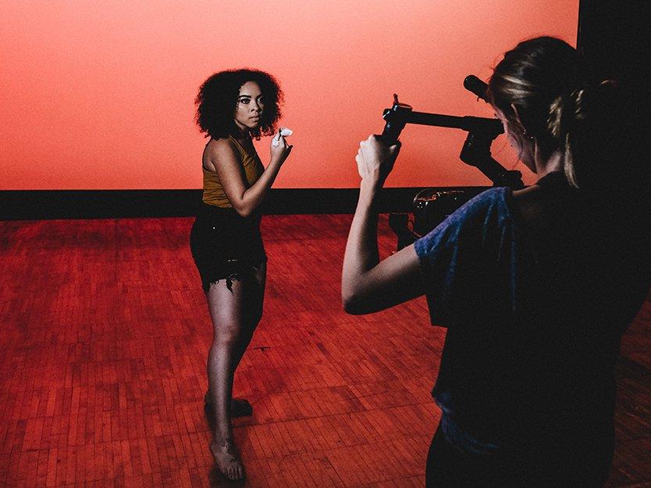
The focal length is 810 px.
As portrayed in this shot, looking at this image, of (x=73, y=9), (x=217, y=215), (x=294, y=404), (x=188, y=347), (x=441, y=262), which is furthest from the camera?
(x=73, y=9)

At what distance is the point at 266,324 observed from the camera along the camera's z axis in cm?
430

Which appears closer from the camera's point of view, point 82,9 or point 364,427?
point 364,427

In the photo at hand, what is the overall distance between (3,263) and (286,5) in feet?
11.9

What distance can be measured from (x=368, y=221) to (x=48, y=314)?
375cm

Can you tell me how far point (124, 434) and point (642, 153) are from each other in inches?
91.8

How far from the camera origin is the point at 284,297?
4884mm

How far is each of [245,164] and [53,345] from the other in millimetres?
1818

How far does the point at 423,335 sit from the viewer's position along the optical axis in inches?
161

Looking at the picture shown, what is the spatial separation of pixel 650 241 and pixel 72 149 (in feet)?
23.4

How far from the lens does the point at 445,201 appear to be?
3.93 ft

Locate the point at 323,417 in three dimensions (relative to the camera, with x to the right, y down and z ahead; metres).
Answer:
(0.00, 0.65, 3.04)

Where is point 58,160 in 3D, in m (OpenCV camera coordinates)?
(-2.40, -0.75, 7.56)

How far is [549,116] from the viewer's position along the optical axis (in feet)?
3.24

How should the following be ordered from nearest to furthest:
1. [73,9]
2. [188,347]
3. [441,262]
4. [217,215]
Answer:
[441,262], [217,215], [188,347], [73,9]

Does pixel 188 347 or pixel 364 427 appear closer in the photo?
pixel 364 427

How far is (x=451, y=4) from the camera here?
8.18 meters

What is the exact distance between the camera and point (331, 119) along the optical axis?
8.15 m

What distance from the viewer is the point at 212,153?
2591 mm

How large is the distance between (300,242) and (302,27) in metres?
2.34

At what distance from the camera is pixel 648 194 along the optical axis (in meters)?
1.01

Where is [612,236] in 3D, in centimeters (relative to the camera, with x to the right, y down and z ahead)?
(36, -1, 99)

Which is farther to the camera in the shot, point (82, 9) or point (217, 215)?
point (82, 9)
